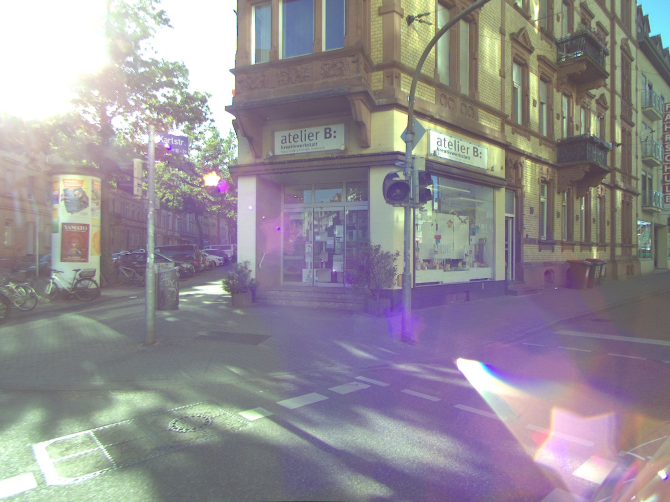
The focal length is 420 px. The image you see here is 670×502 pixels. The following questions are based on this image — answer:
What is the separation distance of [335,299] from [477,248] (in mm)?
5385

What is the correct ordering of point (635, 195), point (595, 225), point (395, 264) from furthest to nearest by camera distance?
point (635, 195) → point (595, 225) → point (395, 264)

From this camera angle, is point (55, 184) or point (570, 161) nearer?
point (55, 184)

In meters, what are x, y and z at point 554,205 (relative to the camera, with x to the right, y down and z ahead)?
(8.28, -1.68, 16.39)

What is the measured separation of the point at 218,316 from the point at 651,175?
29.1m

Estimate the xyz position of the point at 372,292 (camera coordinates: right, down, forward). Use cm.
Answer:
(84, 89, 950)

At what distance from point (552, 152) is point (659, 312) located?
693 cm

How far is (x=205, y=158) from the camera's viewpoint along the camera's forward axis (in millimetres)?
42754

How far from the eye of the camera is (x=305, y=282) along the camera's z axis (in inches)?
452

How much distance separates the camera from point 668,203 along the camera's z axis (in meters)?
27.8

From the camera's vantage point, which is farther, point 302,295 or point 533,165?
point 533,165

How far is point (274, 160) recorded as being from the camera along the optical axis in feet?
33.0

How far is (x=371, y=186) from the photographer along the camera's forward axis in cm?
950

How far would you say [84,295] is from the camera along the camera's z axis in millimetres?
12229

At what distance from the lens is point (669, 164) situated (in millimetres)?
28722

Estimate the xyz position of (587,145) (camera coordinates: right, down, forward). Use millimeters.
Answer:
(9258, -3744, 15960)

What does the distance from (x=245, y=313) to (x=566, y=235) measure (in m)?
14.0

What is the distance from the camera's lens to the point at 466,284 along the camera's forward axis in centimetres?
1149

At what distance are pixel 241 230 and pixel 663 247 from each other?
109 ft

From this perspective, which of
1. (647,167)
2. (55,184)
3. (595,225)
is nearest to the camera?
(55,184)

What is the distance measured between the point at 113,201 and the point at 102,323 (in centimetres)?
5105

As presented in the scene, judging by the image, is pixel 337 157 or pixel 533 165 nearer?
pixel 337 157

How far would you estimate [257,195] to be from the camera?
10.4 m
